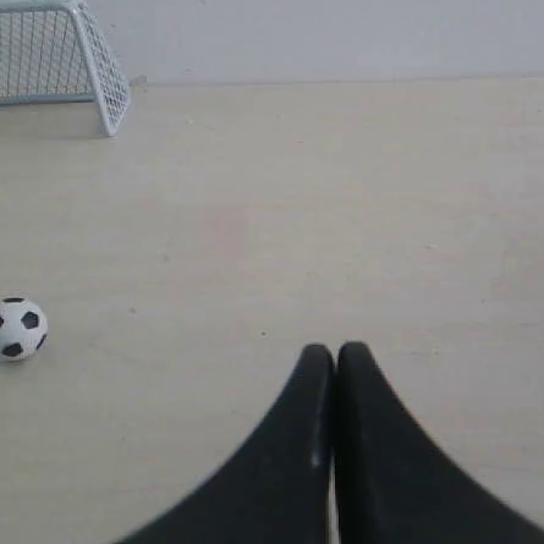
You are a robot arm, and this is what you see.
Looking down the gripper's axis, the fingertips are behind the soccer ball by 191 millimetres.
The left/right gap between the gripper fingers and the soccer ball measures 175 millimetres left.
